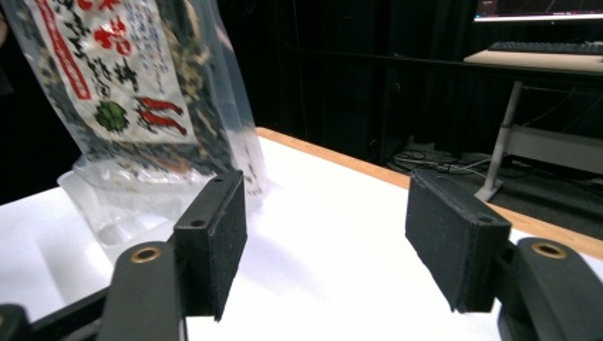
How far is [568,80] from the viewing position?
86.2cm

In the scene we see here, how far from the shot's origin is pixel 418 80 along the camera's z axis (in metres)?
2.022

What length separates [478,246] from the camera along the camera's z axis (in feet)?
0.223

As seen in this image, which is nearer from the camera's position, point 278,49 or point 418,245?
point 418,245

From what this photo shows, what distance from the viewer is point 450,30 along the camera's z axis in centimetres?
185.8

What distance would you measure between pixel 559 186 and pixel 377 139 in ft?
3.345

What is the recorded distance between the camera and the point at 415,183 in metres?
0.093

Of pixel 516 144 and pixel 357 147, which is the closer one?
pixel 516 144

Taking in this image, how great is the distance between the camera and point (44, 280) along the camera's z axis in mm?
353

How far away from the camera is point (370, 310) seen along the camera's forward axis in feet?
0.994

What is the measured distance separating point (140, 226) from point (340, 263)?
28.2 cm

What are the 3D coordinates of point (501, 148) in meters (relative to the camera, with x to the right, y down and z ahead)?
(0.987, -0.108, 1.513)

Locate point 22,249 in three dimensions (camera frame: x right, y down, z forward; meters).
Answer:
(-0.364, 0.103, 0.400)

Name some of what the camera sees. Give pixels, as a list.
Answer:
- box [121, 206]

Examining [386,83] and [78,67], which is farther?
[386,83]

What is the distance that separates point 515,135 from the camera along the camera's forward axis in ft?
4.914

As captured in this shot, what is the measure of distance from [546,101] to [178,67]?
6.544ft

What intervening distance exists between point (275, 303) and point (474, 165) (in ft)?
6.461
